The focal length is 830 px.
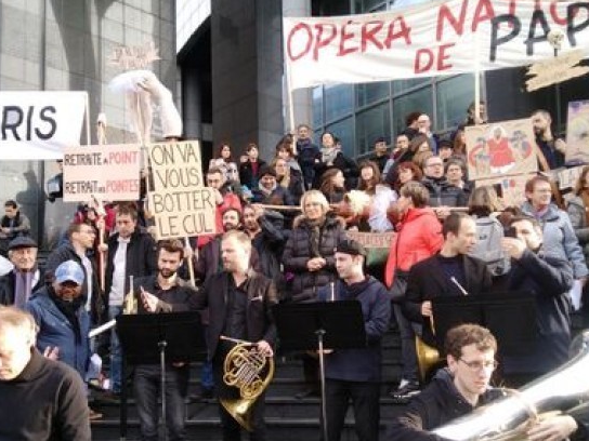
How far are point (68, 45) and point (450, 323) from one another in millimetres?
15091

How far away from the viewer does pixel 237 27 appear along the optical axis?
88.7 feet

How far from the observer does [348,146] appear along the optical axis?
26.7 meters

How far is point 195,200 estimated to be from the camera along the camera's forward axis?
9.23 m

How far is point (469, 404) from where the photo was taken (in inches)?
182

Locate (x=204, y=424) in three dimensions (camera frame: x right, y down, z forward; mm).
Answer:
(-929, 2096, 8498)

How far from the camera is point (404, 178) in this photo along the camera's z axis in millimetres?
10420

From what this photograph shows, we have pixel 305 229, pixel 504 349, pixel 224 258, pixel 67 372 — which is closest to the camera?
pixel 67 372

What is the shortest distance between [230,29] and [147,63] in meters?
13.7

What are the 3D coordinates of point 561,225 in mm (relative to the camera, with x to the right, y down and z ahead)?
(2551, 46, 8048)

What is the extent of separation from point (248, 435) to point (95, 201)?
4.03 meters

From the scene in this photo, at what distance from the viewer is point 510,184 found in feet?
31.9

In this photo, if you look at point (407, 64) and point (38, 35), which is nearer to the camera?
point (407, 64)

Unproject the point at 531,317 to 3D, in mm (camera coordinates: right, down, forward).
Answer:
(1708, 700, 6073)

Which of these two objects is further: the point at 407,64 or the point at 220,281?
the point at 407,64

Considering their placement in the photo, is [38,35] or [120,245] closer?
[120,245]

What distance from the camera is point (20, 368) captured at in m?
4.21

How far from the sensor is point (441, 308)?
20.2 feet

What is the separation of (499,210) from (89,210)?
5717mm

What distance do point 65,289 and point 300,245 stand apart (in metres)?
2.52

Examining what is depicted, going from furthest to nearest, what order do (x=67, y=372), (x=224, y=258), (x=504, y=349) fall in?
(x=224, y=258) > (x=504, y=349) > (x=67, y=372)

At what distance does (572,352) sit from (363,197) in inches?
214

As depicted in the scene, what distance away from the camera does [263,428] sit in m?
7.23
